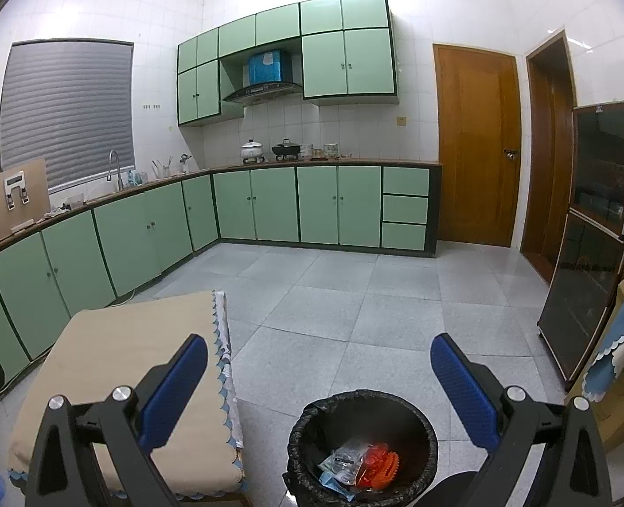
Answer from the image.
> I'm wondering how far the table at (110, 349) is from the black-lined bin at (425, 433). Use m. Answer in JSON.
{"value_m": 0.79}
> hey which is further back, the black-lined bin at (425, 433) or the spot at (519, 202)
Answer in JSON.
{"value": "spot at (519, 202)"}
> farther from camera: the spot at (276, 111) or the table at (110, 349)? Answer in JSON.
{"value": "spot at (276, 111)"}
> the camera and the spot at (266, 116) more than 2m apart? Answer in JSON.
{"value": true}
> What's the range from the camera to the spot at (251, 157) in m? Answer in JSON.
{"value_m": 2.56}
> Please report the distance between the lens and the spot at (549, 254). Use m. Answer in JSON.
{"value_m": 1.91}
